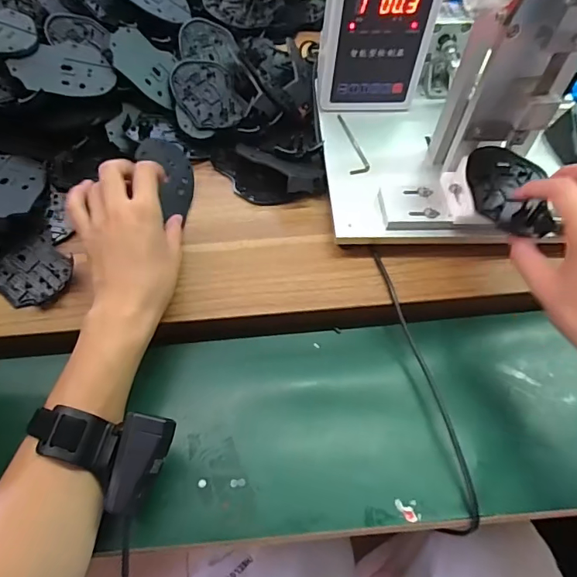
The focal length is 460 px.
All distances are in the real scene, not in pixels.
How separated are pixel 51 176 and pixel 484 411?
0.486 m

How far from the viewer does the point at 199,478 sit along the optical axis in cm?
35.2

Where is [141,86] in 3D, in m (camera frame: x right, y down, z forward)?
(-0.177, -0.239, 0.536)

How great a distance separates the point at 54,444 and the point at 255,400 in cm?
16.8

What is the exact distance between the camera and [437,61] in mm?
598

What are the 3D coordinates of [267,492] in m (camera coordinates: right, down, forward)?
(-0.018, 0.160, 0.350)

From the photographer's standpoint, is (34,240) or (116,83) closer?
(34,240)

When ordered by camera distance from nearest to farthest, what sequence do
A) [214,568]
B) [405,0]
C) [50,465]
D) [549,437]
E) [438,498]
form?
[50,465]
[438,498]
[549,437]
[405,0]
[214,568]

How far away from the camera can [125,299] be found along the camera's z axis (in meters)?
0.350

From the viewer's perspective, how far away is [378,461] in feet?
1.217

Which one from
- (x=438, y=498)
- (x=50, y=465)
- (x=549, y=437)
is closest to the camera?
(x=50, y=465)

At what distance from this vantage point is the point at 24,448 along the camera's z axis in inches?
11.72

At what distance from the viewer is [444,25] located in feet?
1.883

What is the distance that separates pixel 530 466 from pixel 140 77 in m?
0.568

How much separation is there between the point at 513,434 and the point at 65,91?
56.5 cm

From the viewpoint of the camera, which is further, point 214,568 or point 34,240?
point 214,568

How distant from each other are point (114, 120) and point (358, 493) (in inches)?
18.71

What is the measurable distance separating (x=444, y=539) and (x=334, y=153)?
43.0 cm

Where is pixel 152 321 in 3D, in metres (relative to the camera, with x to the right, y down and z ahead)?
(-0.112, 0.027, 0.359)

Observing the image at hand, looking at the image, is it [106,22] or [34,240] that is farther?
[106,22]

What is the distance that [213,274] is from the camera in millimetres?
432

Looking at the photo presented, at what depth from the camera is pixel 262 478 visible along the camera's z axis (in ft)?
1.167

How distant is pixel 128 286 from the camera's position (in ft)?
1.162
